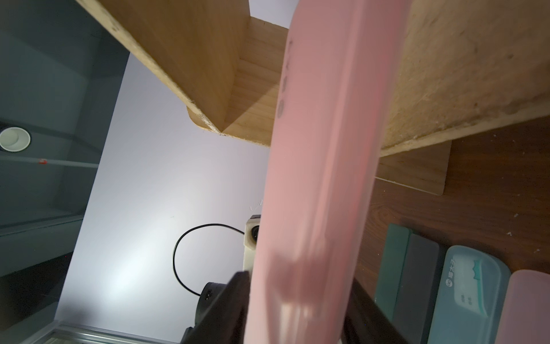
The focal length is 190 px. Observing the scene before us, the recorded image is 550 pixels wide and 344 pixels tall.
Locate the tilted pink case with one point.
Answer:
(321,178)

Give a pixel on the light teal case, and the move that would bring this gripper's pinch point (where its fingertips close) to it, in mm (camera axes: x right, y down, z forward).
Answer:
(464, 294), offset (254, 110, 176)

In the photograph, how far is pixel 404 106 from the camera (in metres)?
0.165

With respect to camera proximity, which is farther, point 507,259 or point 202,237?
point 202,237

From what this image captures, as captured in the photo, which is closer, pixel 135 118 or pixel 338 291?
pixel 338 291

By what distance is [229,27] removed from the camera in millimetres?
261

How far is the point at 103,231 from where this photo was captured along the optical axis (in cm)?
68.2

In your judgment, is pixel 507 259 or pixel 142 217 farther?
pixel 142 217

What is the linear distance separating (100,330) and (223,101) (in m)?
0.906

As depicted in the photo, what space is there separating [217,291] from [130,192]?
2.047ft

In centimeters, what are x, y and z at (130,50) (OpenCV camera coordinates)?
(-10.4, -7.7, 12.9)

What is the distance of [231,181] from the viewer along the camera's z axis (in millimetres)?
716

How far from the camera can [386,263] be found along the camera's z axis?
1.465 feet

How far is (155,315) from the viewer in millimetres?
689

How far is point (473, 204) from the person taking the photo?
301 millimetres

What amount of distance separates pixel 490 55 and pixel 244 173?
0.675m

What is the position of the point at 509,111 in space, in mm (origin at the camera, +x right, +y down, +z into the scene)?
(100, -26, 85)

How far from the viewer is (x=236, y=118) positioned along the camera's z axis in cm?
33.0

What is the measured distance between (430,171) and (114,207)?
0.946 metres
